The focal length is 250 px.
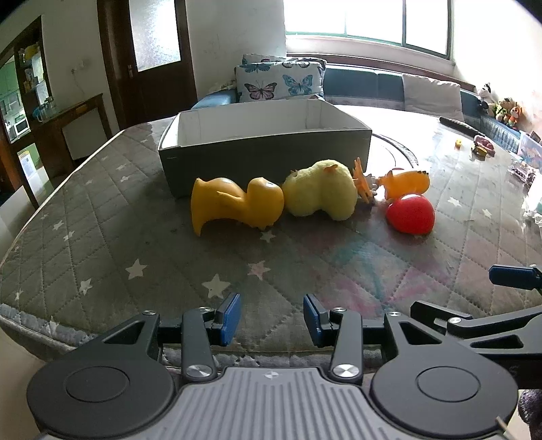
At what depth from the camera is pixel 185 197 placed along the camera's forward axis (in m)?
0.32

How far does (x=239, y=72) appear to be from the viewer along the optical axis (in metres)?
1.47

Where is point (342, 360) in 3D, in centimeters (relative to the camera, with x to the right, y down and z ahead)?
(2.1, 3.7, 6.8)

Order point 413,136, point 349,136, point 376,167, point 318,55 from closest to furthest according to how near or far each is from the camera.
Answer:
point 349,136, point 376,167, point 413,136, point 318,55

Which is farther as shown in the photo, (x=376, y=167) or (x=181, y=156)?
(x=376, y=167)

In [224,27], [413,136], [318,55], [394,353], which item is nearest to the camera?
[394,353]

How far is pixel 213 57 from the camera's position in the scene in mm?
1603

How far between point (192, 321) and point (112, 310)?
158 mm

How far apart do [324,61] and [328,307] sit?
1.90 m

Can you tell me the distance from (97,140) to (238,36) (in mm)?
1710

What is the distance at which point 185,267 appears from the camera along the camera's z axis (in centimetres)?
22.8

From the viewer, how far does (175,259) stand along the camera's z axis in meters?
0.23

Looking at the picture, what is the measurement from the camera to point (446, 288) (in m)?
0.19

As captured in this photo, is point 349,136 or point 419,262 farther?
point 349,136

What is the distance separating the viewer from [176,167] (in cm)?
27.9

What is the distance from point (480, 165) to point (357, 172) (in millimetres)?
381

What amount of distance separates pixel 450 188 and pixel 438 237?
0.14 metres

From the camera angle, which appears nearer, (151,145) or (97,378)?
(97,378)

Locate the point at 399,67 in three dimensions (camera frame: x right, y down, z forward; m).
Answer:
(1.202, -1.633, 1.765)

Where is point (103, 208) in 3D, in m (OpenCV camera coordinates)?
(-0.257, -0.046, 0.317)

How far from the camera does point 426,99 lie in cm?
155.5

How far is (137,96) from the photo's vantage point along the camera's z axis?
1.92 meters

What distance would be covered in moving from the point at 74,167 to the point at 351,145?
10.056 ft
